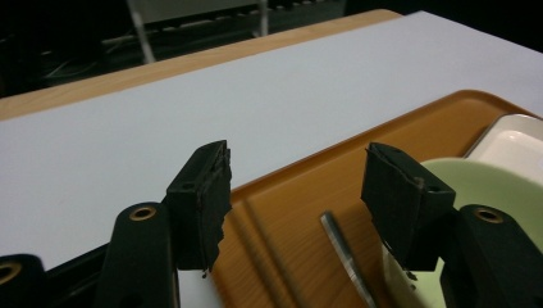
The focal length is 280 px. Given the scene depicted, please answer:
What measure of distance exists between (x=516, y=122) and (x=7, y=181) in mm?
517

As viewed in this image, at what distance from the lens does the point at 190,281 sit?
0.19m

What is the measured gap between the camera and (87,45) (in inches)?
53.02

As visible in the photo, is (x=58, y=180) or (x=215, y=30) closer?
(x=58, y=180)

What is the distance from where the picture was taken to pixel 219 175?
0.288 feet

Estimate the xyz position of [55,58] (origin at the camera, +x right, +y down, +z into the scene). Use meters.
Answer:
(-1.265, -0.561, 1.614)

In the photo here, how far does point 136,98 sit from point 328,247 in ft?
0.96

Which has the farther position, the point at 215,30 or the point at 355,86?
the point at 215,30

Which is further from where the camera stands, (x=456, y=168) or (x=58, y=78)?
(x=58, y=78)

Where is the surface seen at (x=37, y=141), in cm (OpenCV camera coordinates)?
(-25.0, -1.3, 29.4)

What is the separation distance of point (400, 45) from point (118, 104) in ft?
1.44

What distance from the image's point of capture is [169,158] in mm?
278

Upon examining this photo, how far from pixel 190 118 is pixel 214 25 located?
1.87m

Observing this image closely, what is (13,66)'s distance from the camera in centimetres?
115.4

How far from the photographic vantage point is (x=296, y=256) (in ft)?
0.67

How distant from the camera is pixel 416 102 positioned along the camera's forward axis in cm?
34.7

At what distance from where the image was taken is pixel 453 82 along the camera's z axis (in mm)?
379
